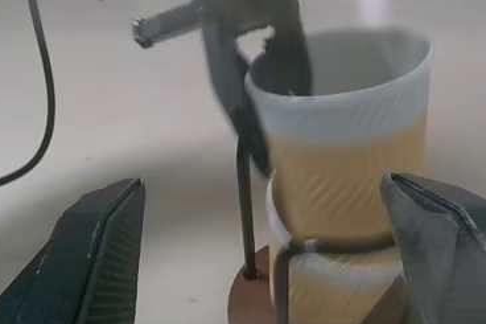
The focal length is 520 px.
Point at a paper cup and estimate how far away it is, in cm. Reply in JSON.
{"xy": [336, 139], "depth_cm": 18.3}
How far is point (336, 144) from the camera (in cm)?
18.4
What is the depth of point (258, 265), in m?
0.32
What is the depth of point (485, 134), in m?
0.39
